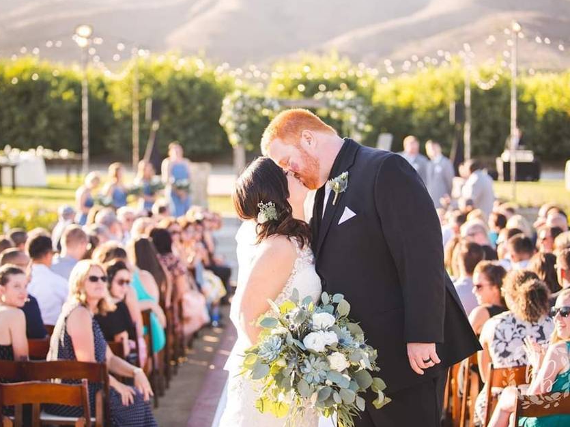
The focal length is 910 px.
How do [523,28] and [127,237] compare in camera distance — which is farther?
[523,28]

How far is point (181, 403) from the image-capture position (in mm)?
7469

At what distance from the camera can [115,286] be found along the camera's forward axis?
621 centimetres

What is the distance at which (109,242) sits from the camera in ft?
22.0

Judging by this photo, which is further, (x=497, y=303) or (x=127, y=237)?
(x=127, y=237)

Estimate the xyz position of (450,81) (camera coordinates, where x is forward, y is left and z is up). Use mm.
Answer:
(30991, -5592, 4472)

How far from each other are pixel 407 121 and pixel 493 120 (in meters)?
3.40

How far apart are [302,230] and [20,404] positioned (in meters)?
1.84

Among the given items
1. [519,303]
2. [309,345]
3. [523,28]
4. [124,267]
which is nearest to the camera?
[309,345]

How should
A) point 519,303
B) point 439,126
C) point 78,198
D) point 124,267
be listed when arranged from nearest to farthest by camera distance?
point 519,303 → point 124,267 → point 78,198 → point 439,126

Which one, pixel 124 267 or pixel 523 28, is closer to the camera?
pixel 124 267

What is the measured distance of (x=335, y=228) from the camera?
375cm

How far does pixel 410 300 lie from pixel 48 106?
31219mm

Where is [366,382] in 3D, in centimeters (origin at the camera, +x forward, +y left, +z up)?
(347, -31, -64)

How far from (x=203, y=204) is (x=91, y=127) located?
16.7m

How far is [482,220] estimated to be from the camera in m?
9.27

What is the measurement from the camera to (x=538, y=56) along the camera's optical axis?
55.8 feet

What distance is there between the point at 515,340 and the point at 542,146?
2014 cm

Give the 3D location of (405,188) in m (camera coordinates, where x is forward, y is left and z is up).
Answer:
(3.63, -0.48, 0.10)

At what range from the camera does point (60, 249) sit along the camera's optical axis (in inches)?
387

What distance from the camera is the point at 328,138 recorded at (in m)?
3.99

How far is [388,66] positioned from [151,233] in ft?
40.4

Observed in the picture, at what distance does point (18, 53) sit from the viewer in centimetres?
1747
